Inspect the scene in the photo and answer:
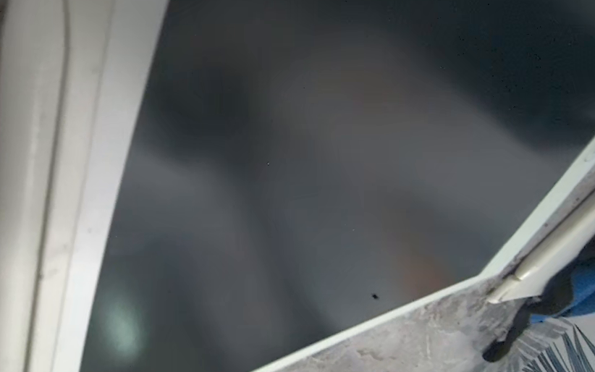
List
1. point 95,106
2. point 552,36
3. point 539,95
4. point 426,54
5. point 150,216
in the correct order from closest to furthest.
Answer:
1. point 95,106
2. point 150,216
3. point 426,54
4. point 552,36
5. point 539,95

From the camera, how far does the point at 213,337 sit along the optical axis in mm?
138

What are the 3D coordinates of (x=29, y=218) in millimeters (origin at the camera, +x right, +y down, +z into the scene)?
(-41, 5, 69)

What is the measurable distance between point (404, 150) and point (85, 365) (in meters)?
0.092

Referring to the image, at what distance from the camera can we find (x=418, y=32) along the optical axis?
10.5 cm

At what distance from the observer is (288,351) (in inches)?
7.20

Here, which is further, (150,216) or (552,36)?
(552,36)

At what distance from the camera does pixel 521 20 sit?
12.7 centimetres

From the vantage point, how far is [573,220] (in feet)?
1.059

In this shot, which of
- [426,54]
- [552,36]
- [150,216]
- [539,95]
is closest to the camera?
[150,216]

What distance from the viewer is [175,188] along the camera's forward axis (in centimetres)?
8.7

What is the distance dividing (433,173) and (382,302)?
7.2 cm

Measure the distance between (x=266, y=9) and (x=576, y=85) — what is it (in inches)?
5.14

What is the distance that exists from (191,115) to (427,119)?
7.1 cm

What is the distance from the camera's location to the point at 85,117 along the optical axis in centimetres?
6.4

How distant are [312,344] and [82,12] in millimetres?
159

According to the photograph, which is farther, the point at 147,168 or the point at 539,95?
the point at 539,95

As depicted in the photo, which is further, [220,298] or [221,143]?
[220,298]

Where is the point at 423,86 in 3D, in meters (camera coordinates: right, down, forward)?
(0.026, -0.021, 0.119)

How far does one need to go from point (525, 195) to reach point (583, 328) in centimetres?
67.5

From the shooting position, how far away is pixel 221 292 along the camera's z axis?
0.408 feet

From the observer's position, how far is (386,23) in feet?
0.315

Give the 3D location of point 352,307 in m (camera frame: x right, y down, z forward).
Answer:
(0.017, 0.040, 0.193)
